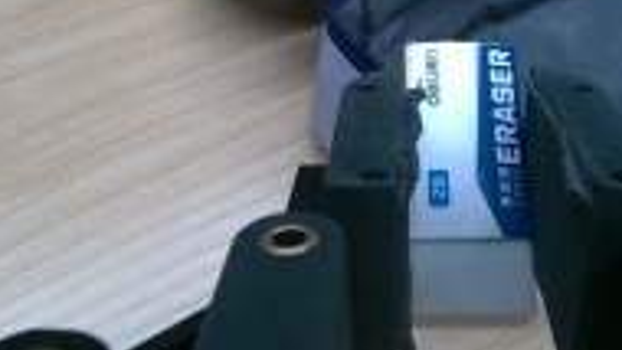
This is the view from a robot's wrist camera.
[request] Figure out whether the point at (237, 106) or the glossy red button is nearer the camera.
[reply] not in this picture
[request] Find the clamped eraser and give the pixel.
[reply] (463, 145)
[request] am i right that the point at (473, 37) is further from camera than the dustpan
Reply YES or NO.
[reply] not in this picture
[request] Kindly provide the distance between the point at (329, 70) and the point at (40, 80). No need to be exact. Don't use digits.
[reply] ten centimetres
